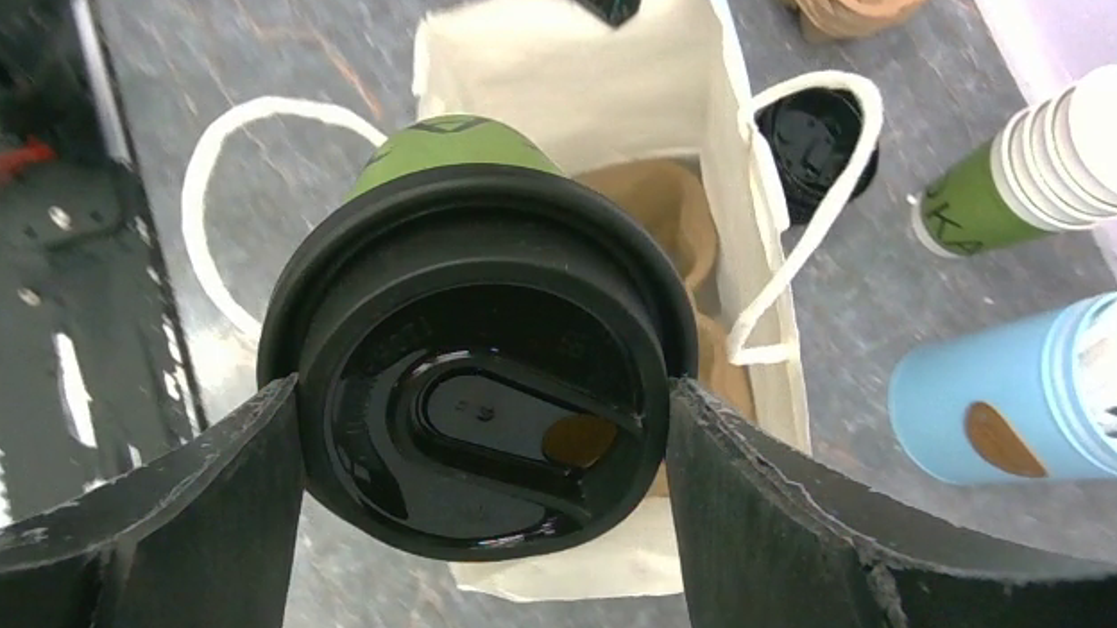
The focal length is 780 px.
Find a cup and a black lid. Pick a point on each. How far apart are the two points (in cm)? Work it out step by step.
Cup: at (992, 417), depth ≈ 47.5 cm
Black lid: at (480, 322), depth ≈ 13.8 cm
Gap in the image plane ≈ 31.7 cm
Depth gap = 47.5 - 13.8 = 33.7 cm
Straight-line distance = √(gap in the image plane² + depth gap²) = √(31.7² + 33.7²) = 46.3 cm
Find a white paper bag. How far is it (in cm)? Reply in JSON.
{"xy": [618, 95], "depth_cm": 36.6}
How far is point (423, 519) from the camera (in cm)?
15.5
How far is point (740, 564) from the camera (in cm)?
9.8
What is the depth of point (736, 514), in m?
0.099
